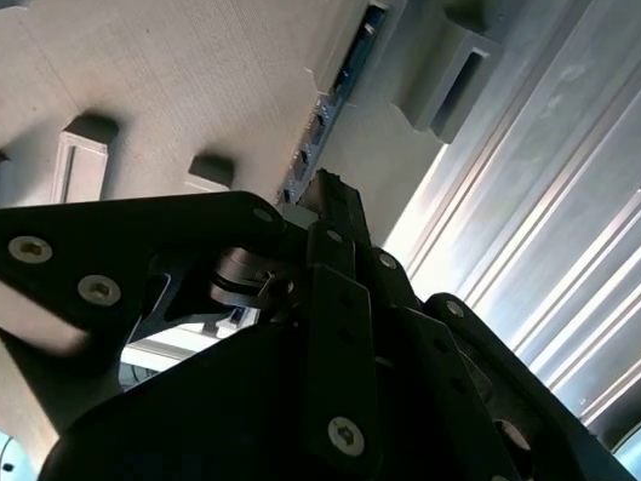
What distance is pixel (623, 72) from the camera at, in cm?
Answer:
The depth is 18.7 cm.
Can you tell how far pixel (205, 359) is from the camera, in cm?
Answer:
Roughly 7.7 cm from the viewpoint.
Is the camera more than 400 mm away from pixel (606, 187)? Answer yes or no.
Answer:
No
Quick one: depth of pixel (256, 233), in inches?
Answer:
Around 4.4 in.
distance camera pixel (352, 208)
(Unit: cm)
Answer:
About 14.7 cm.
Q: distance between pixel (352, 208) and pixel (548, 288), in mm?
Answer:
Roughly 147 mm.
